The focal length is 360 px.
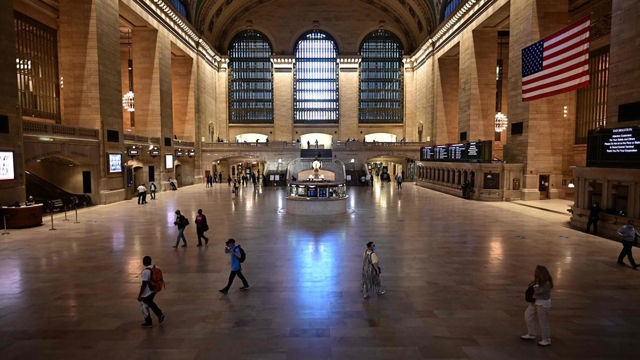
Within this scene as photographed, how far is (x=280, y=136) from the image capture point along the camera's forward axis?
161ft

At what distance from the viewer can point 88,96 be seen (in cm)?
2114

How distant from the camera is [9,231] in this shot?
13656 millimetres

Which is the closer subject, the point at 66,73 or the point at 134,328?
the point at 134,328

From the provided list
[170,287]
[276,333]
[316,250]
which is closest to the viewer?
[276,333]

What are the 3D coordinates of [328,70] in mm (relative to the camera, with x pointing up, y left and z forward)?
(15131, -1144, 49969)

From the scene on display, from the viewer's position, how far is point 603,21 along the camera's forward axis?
23.6 meters

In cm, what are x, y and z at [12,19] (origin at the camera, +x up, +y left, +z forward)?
(696, 1336, 1566)

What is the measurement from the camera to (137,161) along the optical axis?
86.2ft

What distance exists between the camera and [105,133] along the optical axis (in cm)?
2159

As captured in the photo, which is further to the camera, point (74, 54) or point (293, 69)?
point (293, 69)

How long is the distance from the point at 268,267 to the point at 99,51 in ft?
63.8

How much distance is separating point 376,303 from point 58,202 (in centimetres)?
1820

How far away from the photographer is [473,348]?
5.28 m

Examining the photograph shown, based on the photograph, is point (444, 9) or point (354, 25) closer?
point (444, 9)

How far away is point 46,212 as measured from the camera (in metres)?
17.7

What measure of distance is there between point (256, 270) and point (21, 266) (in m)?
6.11

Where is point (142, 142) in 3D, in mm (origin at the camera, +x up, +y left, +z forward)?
(2789, 13062, 26594)

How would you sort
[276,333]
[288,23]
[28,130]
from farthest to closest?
[288,23], [28,130], [276,333]

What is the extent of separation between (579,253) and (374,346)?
848 cm

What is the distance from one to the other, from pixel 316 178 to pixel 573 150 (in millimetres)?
19998

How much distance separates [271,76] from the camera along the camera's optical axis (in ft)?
164

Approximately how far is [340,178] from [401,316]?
2746cm
